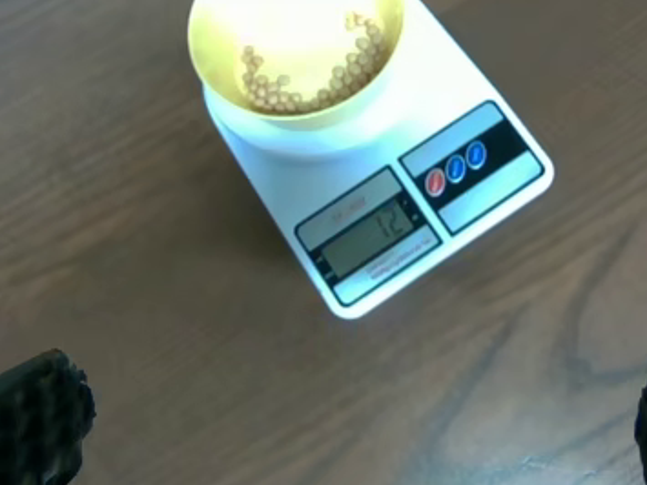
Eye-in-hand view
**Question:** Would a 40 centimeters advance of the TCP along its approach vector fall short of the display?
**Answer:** No

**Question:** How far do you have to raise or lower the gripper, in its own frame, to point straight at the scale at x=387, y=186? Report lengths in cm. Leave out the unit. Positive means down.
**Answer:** 7.9

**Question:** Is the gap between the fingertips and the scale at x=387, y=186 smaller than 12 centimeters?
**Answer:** No

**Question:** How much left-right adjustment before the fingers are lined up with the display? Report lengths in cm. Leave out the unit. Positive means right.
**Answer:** 0.8

